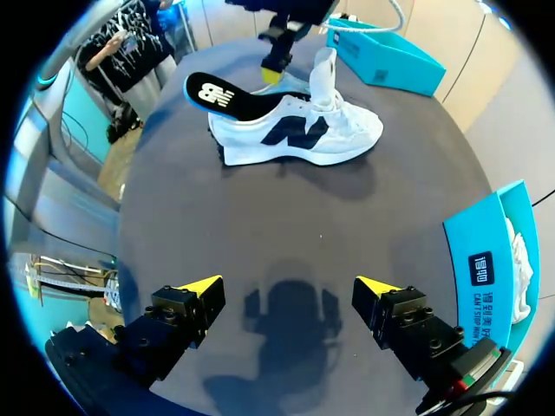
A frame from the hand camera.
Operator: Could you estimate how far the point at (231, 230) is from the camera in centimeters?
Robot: Approximately 25.8 centimetres.
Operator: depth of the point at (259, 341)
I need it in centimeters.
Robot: Approximately 20.5 centimetres.
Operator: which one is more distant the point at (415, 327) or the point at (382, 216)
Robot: The point at (382, 216).
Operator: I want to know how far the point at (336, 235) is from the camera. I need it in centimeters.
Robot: Approximately 25.4 centimetres.
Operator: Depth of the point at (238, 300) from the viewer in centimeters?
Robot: Approximately 22.5 centimetres.
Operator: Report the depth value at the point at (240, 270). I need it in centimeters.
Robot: Approximately 23.9 centimetres.
